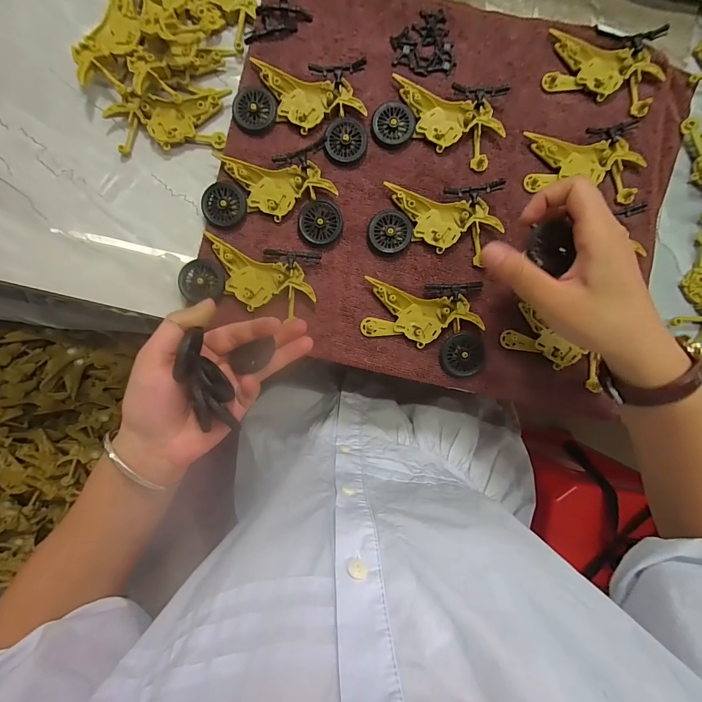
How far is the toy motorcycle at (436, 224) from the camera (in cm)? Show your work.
Edge pixels: (384, 185), (502, 223)
True size ≈ 10.7 cm
Size in pixels = √((502 − 384)² + (223 − 185)²) = 124 px
Focal length ≈ 350 px
Distance from the camera = focal length × true size / size in pixels = 350 × 10.7 / 124 = 30.2 cm
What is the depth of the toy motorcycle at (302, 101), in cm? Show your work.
Edge pixels: (250, 58), (366, 116)
True size ≈ 11.1 cm
Size in pixels = √((366 − 250)² + (116 − 58)²) = 130 px
Distance from the camera = focal length × true size / size in pixels = 350 × 11.1 / 130 = 29.9 cm
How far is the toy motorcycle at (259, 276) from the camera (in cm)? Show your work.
Edge pixels: (204, 232), (316, 301)
True size ≈ 11.1 cm
Size in pixels = √((316 − 204)² + (301 − 232)²) = 132 px
Distance from the camera = focal length × true size / size in pixels = 350 × 11.1 / 132 = 29.4 cm
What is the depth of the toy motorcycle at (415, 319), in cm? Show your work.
Edge pixels: (360, 325), (485, 349)
True size ≈ 10.9 cm
Size in pixels = √((485 − 360)² + (349 − 325)²) = 127 px
Distance from the camera = focal length × true size / size in pixels = 350 × 10.9 / 127 = 30.0 cm
